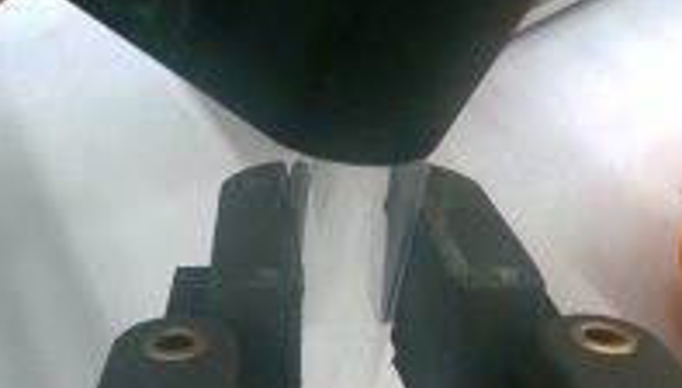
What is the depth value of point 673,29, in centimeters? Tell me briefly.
The range from the camera to point 673,29 is 27.5 cm.

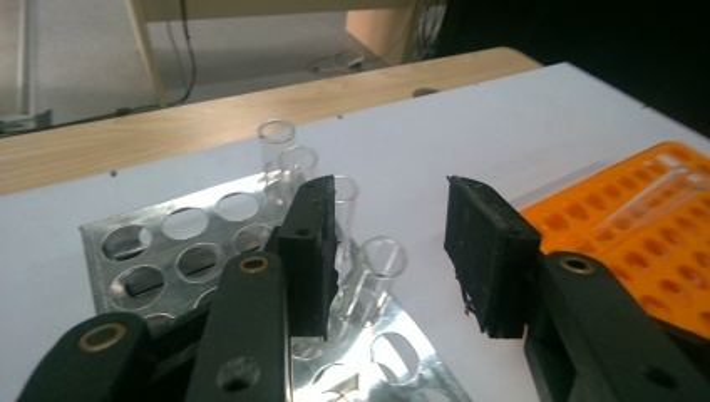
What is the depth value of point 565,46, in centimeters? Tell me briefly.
The range from the camera to point 565,46 is 115.4 cm.

